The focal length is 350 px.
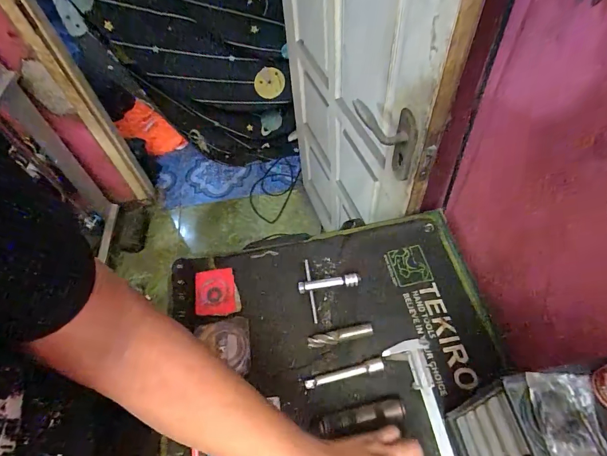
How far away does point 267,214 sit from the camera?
65.33 inches

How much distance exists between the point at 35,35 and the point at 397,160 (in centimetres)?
117.8

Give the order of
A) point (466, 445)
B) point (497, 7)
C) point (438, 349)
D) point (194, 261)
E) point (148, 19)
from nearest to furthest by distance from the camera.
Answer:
1. point (497, 7)
2. point (466, 445)
3. point (438, 349)
4. point (194, 261)
5. point (148, 19)

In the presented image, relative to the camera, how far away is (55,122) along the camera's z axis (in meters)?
1.318

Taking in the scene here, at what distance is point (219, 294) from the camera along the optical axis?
63.0cm

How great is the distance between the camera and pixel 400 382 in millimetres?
521

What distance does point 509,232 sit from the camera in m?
0.595

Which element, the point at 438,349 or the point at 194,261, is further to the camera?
the point at 194,261

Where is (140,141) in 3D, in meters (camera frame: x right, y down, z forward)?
(-0.816, -0.430, 1.768)

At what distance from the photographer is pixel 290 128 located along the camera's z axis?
1691 mm

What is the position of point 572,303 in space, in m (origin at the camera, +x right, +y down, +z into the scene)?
(0.412, 0.115, 0.543)

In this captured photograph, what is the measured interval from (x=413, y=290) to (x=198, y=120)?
143.8 cm

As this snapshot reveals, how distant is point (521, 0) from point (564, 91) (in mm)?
126

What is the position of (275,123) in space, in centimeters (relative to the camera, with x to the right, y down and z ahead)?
(-13.3, -50.0, 169.5)

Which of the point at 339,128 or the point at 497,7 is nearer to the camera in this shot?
the point at 497,7

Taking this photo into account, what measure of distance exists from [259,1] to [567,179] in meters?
1.274

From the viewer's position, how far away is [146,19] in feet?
4.088

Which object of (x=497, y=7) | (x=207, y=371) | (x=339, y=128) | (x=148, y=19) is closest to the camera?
(x=207, y=371)

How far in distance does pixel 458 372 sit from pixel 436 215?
27.6cm

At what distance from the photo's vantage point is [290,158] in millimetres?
1798

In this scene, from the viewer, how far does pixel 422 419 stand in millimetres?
494

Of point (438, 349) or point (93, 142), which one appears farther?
point (93, 142)

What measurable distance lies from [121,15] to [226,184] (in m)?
0.817
